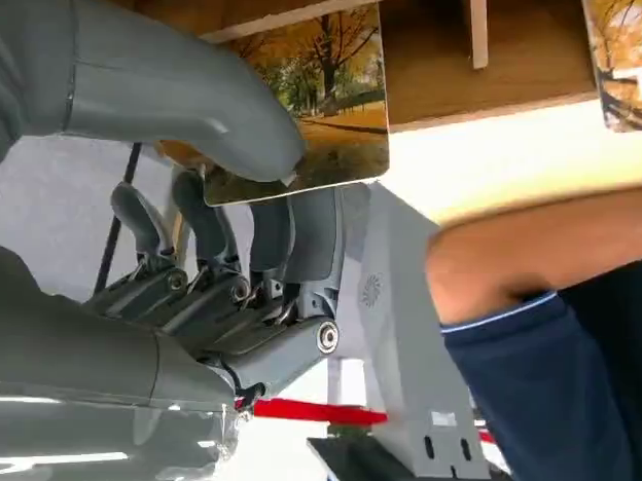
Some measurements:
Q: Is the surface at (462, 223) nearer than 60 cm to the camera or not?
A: yes
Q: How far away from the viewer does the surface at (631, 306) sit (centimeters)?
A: around 46.3 cm
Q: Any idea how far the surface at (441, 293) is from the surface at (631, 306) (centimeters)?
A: around 19.0 cm
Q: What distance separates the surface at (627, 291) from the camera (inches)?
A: around 18.5 in
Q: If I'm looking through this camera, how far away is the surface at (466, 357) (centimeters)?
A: around 44.3 cm
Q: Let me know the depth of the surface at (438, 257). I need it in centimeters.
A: around 46.3 cm
